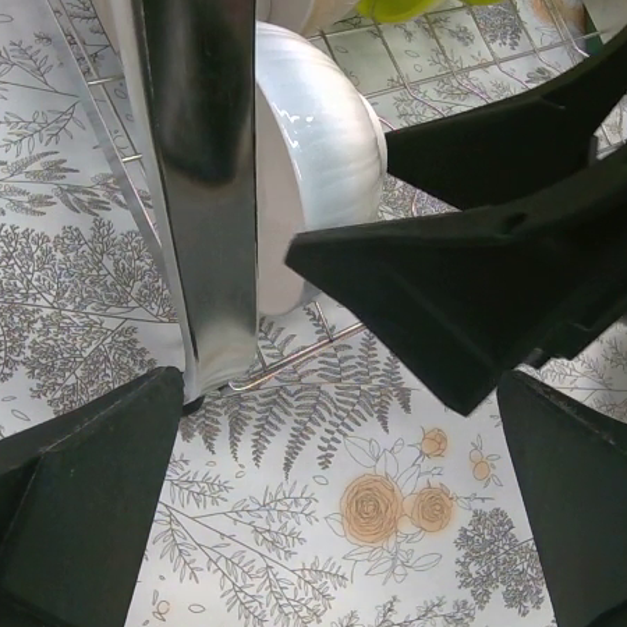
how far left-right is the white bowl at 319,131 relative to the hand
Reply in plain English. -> It's 0.7 cm left.
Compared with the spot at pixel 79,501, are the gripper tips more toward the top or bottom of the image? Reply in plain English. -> The gripper tips are nearer the top of the image than the spot at pixel 79,501.
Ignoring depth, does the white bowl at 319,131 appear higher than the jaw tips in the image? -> Yes.
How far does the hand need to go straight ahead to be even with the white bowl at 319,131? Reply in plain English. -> Looks like 8.1 cm.
